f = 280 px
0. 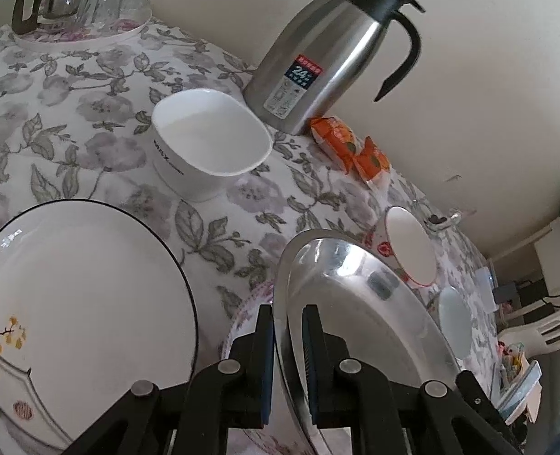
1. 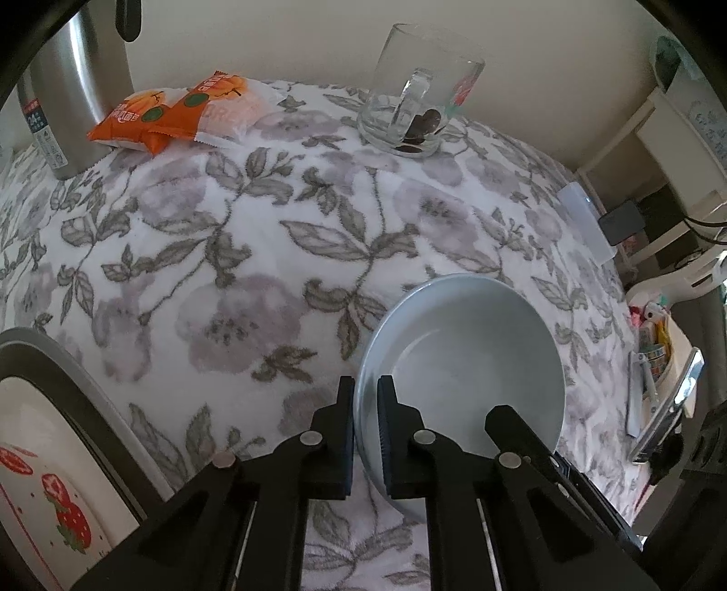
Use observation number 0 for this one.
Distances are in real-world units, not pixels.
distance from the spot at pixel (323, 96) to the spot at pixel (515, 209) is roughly 24.8 inches
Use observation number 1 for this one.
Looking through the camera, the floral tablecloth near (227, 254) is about 6.2 inches away.
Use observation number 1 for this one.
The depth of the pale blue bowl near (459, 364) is 5.8 inches.
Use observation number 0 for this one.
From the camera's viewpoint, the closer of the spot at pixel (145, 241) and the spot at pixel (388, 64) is the spot at pixel (145, 241).
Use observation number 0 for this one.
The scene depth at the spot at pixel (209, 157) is 11.4 inches.
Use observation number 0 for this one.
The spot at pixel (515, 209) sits 22.2 inches from the camera.
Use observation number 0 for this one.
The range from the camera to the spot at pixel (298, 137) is 16.1 inches.
